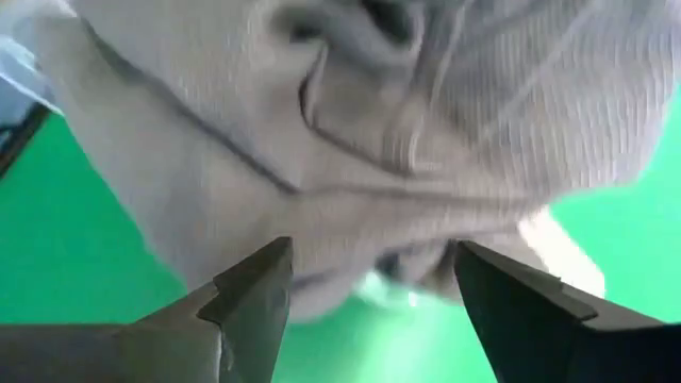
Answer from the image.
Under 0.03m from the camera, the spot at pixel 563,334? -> no
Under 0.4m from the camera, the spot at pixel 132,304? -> yes
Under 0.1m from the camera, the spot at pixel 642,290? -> no
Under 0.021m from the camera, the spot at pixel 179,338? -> no
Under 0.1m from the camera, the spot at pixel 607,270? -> no
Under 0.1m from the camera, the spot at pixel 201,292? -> yes
